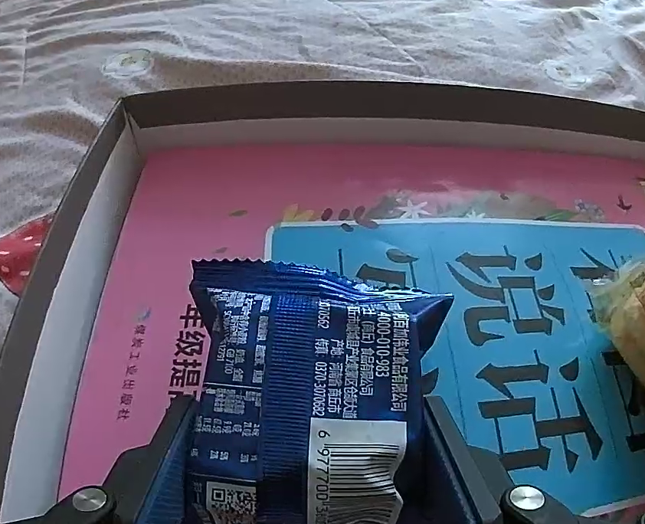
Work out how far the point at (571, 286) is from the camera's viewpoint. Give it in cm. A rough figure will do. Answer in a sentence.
Looking through the camera, the point at (571, 286) is about 16 centimeters away.
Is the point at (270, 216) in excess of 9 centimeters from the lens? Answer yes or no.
Yes.
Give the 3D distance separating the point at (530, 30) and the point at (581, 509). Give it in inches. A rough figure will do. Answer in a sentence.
As the crow flies, the point at (530, 30) to the point at (581, 509) is 13 inches.
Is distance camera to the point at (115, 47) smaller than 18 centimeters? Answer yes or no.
No.
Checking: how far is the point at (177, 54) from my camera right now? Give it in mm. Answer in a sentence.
The camera sees the point at (177, 54) at a depth of 262 millimeters.
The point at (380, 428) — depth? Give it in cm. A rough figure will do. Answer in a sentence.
The point at (380, 428) is at a depth of 10 centimeters.
